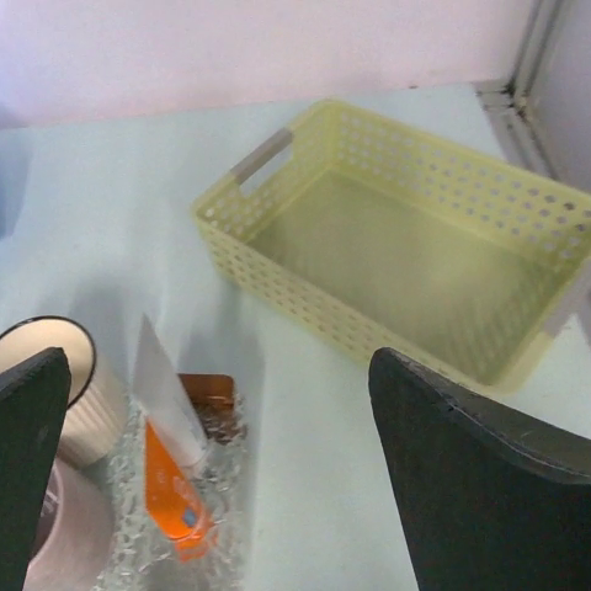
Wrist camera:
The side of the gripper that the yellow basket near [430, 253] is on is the right.
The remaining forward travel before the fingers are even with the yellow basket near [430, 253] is two hundred sixty-seven millimetres.
